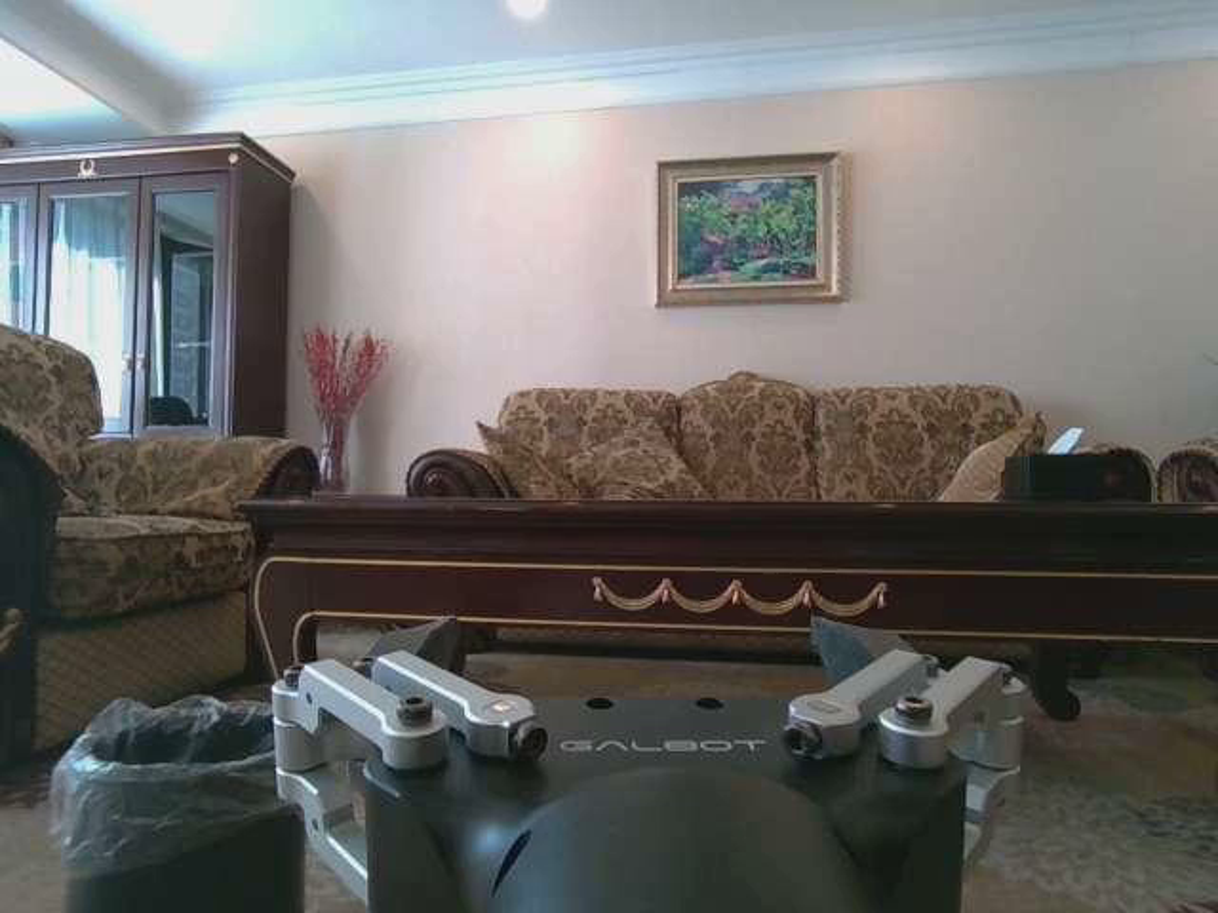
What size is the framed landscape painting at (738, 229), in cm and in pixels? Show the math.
Real size: about 76.7 cm
Endpoints: (659, 231), (842, 227)
Size in the image = sqrt((842 - 659)^2 + (231 - 227)^2) = 183 px
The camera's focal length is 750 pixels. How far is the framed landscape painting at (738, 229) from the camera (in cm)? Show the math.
Distance from the camera = focal length * real size / size in the image = 750 * 76.7 / 183 = 314.3 cm
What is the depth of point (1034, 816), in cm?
115.5
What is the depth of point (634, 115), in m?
3.284
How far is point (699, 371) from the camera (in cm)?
319.1
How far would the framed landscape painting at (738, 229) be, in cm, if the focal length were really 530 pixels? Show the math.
Distance from the camera = focal length * real size / size in the image = 530 * 76.7 / 183 = 222.1 cm
